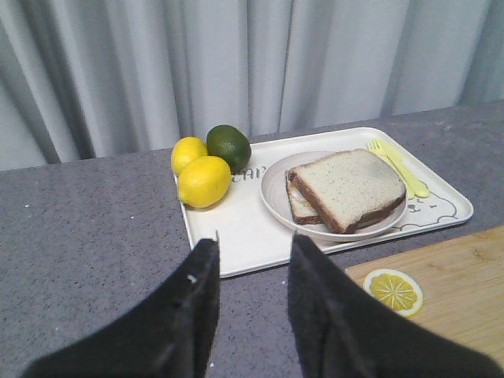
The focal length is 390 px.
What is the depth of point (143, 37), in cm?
57.0
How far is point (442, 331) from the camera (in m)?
0.36
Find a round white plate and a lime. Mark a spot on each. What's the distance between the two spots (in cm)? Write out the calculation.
Round white plate: pixel (273, 193), depth ≈ 55.7 cm
Lime: pixel (226, 142), depth ≈ 56.8 cm
Offset in the image plane ≈ 10.2 cm
Depth offset = 56.8 − 55.7 = 1.1 cm
Total distance = √(offset in the image plane² + depth offset²) = √(10.2² + 1.1²) = 10.3 cm
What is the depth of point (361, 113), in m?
0.79
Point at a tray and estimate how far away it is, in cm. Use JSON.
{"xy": [254, 240], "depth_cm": 47.8}
